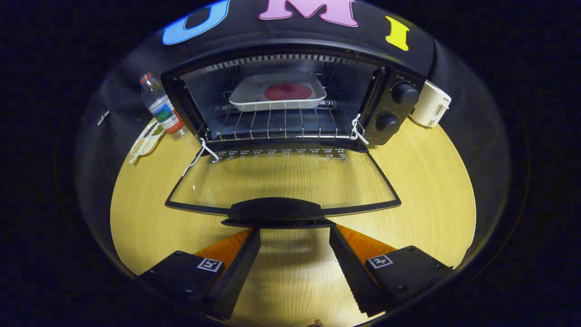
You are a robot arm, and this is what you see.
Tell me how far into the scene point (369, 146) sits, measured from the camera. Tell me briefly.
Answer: That's 259 millimeters.
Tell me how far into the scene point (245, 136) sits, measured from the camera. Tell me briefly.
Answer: That's 219 millimeters.
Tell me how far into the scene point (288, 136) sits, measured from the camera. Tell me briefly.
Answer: That's 224 millimeters.
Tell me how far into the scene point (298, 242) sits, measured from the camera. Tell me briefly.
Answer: That's 171 millimeters.
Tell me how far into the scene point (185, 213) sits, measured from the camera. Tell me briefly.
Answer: That's 187 millimeters.
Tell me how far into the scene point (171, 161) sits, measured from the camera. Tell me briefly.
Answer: That's 224 millimeters.
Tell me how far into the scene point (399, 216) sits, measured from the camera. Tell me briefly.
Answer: Roughly 189 millimeters from the viewpoint.
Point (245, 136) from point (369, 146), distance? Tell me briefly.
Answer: Somewhere around 224 millimeters.
